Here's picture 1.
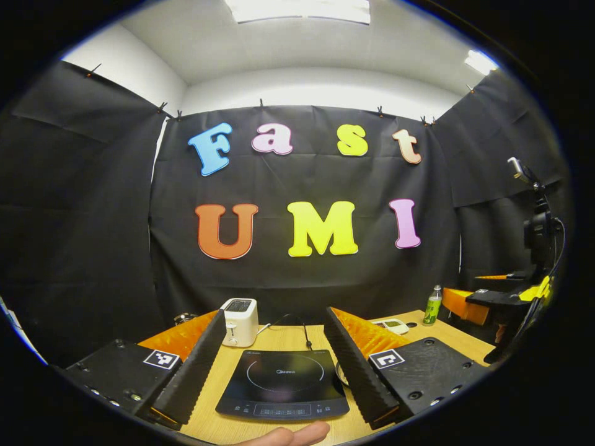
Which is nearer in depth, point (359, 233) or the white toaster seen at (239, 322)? white toaster seen at (239, 322)
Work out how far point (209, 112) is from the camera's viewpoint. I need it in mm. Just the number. 1031
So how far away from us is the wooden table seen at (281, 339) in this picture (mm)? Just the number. 657
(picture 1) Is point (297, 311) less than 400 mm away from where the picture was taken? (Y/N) N
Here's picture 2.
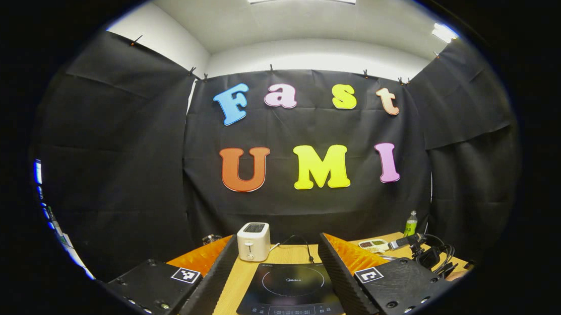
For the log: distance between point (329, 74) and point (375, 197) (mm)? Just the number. 1110
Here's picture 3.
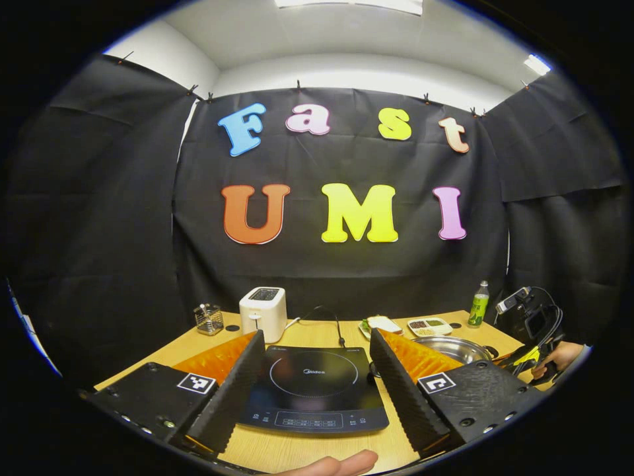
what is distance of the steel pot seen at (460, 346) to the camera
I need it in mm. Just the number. 392
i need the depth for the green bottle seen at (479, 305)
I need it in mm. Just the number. 554
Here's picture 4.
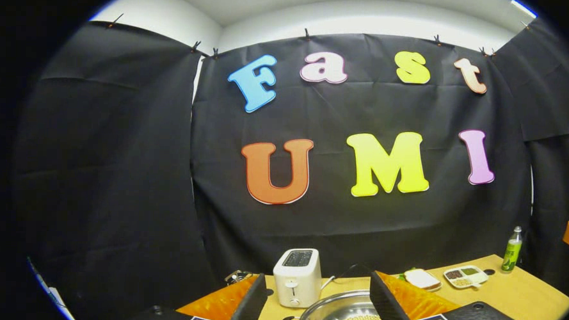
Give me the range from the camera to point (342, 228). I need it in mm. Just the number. 763
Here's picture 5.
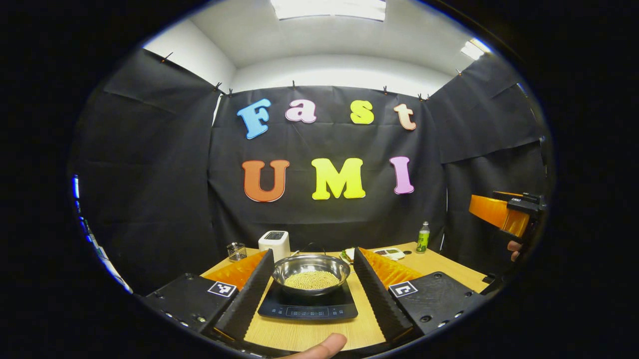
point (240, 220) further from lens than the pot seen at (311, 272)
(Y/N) Y
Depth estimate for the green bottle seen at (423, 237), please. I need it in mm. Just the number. 653
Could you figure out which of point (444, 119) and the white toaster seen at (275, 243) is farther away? point (444, 119)
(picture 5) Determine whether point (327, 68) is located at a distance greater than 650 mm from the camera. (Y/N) Y
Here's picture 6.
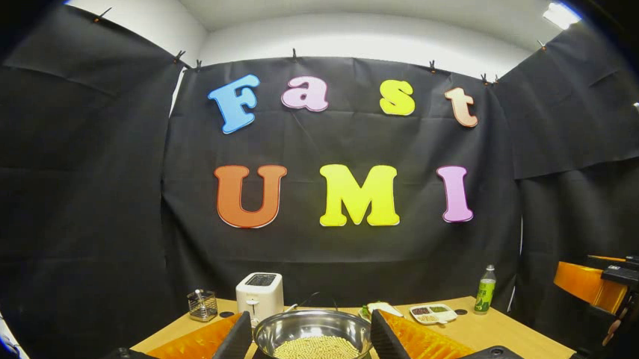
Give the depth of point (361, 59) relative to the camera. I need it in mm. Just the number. 1209
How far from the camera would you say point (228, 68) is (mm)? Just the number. 1175
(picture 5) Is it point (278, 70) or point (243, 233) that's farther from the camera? point (278, 70)
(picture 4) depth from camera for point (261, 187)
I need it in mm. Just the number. 873
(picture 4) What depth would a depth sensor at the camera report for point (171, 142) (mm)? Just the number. 877
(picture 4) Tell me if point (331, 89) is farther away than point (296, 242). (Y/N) Y
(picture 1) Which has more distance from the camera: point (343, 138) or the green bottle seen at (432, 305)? point (343, 138)
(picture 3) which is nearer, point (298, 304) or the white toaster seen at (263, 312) white toaster seen at (263, 312)
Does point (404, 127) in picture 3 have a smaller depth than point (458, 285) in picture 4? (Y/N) N
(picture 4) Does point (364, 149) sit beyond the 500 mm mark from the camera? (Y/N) Y
